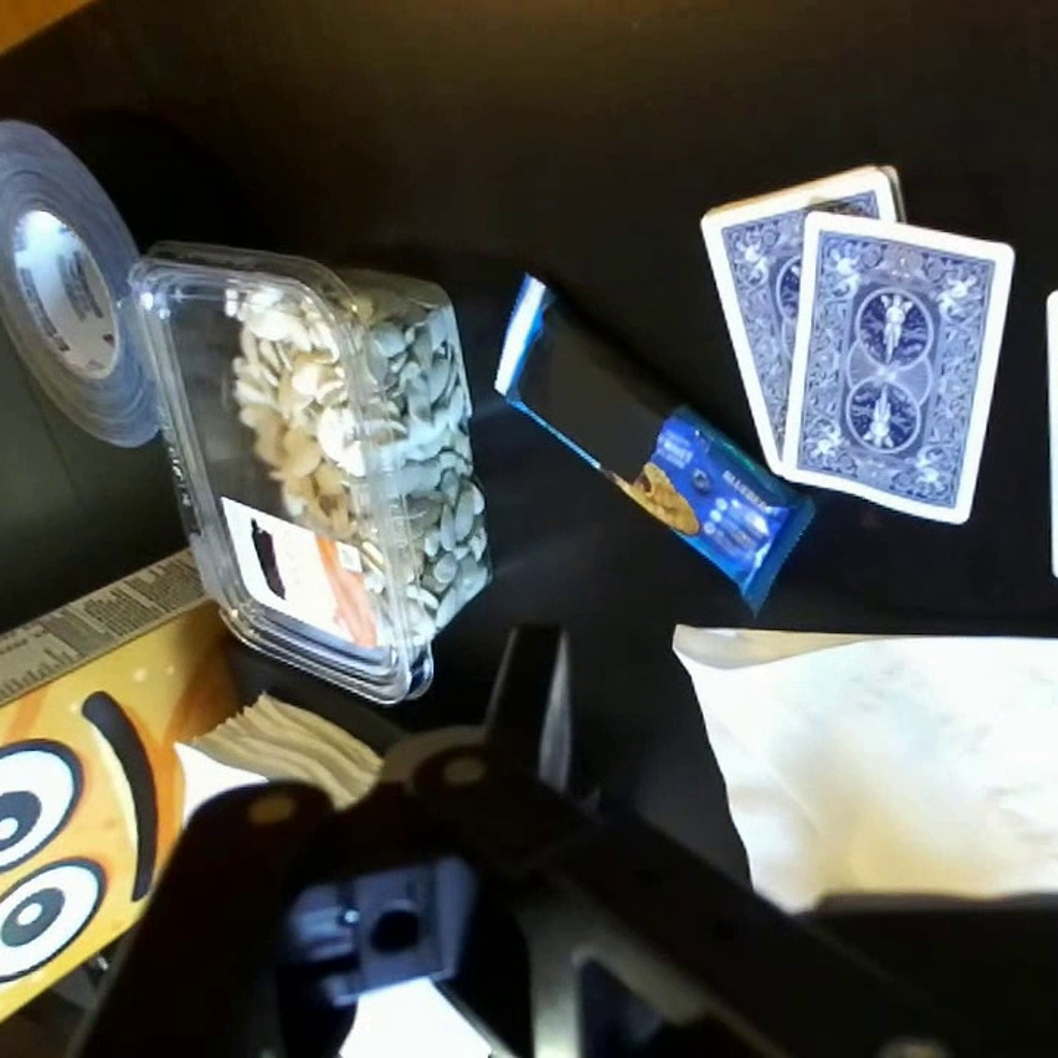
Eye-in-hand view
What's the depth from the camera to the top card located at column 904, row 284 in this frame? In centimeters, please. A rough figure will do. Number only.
32
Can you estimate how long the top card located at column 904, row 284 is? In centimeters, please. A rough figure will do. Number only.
9
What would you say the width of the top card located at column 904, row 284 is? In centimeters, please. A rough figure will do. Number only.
6
